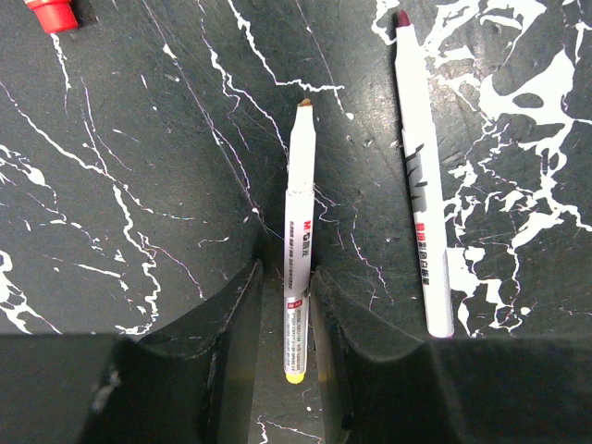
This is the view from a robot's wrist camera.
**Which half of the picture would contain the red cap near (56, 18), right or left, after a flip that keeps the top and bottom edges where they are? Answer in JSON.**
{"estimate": "right"}

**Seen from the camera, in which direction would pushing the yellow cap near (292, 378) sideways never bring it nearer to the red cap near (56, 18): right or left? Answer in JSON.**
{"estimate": "right"}

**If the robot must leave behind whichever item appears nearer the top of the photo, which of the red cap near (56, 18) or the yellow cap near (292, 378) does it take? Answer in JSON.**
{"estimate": "the yellow cap"}

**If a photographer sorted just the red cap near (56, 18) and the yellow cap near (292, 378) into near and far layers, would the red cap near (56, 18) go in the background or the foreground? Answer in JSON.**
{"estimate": "the foreground"}

